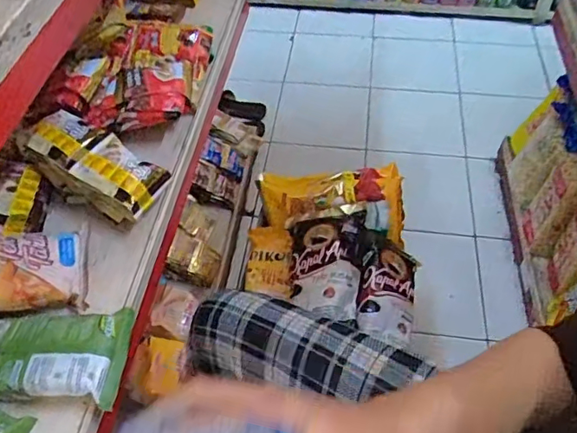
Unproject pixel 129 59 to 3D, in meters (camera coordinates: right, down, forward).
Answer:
(-0.278, -0.275, 0.909)

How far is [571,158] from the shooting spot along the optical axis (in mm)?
1097

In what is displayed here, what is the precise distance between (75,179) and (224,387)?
1.821 ft

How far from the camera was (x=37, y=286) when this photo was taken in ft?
2.146

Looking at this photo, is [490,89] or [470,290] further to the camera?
[490,89]

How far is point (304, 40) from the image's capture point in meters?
1.906

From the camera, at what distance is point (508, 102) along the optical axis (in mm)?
1704

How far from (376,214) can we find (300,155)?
2.338 ft

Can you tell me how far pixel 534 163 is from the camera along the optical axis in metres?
1.268

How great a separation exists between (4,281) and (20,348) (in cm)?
9.3

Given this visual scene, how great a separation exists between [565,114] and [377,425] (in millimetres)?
1041

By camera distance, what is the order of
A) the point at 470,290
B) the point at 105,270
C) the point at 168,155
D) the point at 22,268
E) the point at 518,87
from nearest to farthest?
1. the point at 22,268
2. the point at 105,270
3. the point at 168,155
4. the point at 470,290
5. the point at 518,87

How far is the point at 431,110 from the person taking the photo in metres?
1.799

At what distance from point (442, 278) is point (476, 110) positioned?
0.730m

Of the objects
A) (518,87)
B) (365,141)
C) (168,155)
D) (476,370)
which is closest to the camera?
(476,370)

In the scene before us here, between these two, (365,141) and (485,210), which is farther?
(365,141)

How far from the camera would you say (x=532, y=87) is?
165.6 cm

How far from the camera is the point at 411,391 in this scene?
364 mm

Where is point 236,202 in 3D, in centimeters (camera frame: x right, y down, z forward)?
(-13.5, -3.8, 136.3)

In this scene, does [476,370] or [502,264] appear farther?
[502,264]

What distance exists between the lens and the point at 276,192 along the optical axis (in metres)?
0.945

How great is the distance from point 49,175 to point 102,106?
0.140 meters

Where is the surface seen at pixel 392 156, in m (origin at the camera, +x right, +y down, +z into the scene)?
(0.310, -0.179, 1.541)
